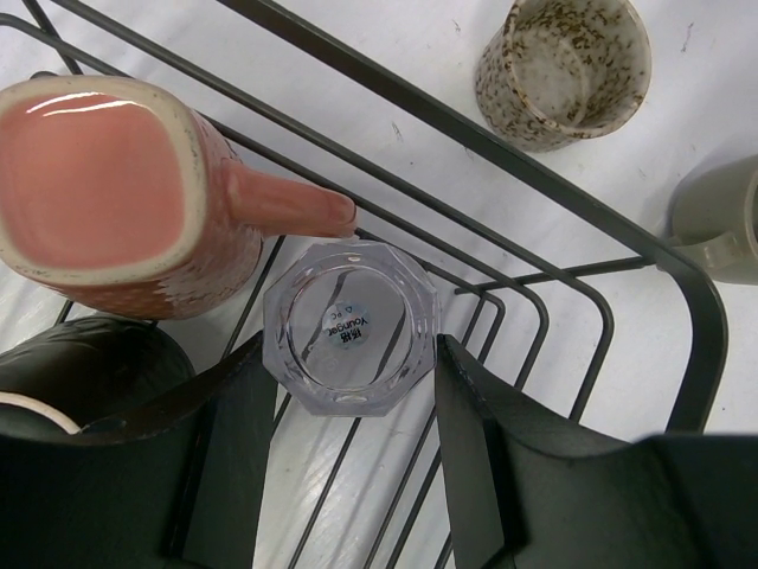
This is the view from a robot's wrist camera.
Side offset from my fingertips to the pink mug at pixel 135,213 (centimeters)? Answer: left: 4.5
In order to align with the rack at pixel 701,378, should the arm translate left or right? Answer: right
